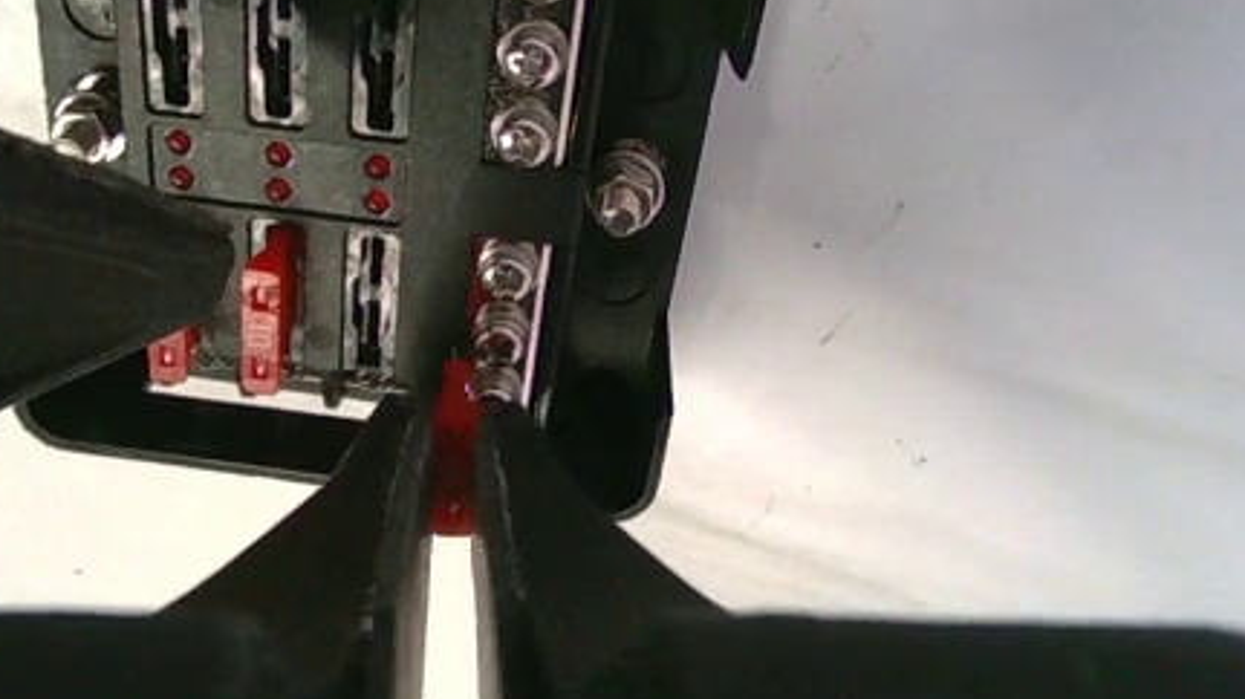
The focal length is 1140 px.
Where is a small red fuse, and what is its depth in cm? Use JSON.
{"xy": [270, 284], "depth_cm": 14.5}
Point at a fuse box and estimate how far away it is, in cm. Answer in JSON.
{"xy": [417, 38], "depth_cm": 13.2}
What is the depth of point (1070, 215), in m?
0.165
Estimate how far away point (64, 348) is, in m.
0.100
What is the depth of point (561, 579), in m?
0.085
